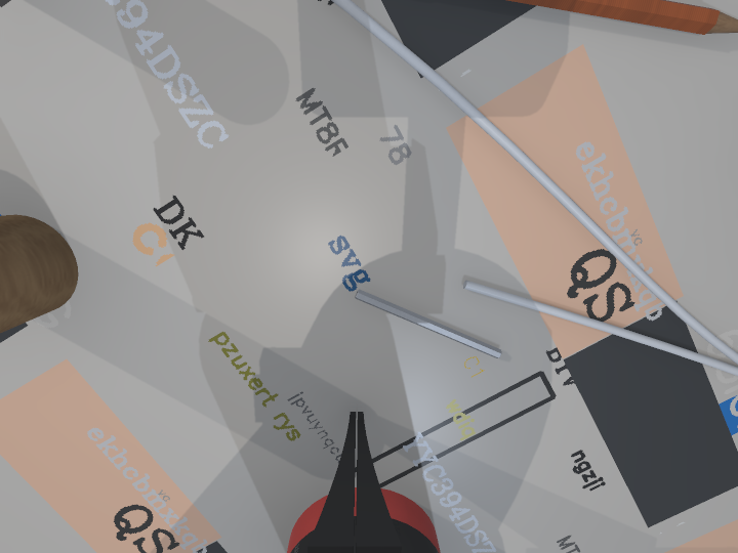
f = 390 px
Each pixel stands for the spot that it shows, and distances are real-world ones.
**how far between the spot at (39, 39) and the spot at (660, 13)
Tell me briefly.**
Somewhere around 19.9 cm.

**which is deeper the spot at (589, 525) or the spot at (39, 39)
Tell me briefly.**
the spot at (589, 525)

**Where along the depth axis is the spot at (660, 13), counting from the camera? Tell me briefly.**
Somewhere near 12.2 cm.

